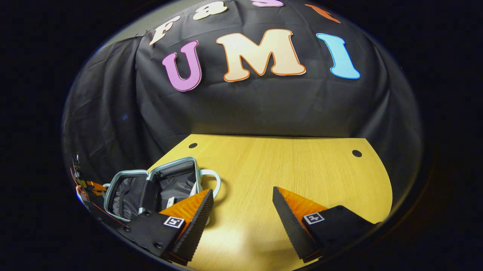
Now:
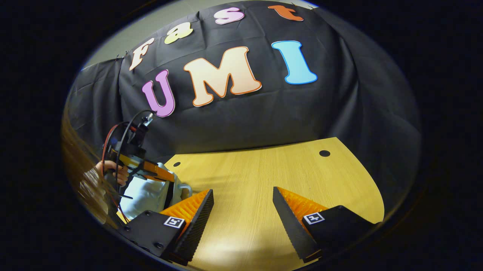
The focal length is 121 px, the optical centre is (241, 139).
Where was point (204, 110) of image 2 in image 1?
[236, 87]
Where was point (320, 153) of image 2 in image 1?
[353, 152]
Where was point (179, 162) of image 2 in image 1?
[195, 144]
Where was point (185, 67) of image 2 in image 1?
[217, 40]
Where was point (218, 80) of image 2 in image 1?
[258, 56]
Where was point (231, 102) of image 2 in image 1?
[269, 82]
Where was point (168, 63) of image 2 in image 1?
[196, 36]
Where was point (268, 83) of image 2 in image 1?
[312, 70]
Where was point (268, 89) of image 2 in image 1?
[312, 76]
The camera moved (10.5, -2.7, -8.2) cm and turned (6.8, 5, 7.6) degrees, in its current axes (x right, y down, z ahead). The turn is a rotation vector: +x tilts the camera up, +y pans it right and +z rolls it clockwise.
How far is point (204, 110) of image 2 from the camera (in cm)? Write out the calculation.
Match in image 1: (236, 87)
Lens distortion: too large to triangulate
Estimated depth ≈ 64.8 cm
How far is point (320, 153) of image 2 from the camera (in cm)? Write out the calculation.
Match in image 1: (353, 152)
Lens distortion: too large to triangulate
Estimated depth ≈ 51.2 cm
